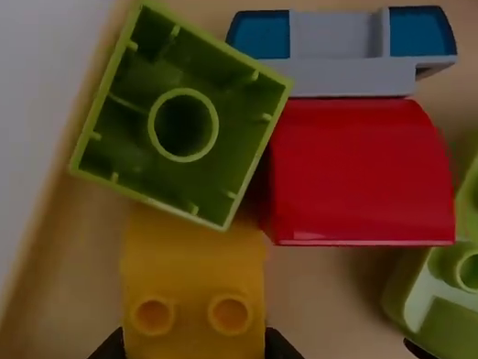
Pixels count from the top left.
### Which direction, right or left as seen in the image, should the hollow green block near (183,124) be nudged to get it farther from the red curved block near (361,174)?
left

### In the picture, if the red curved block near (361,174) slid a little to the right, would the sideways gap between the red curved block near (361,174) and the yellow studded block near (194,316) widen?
yes

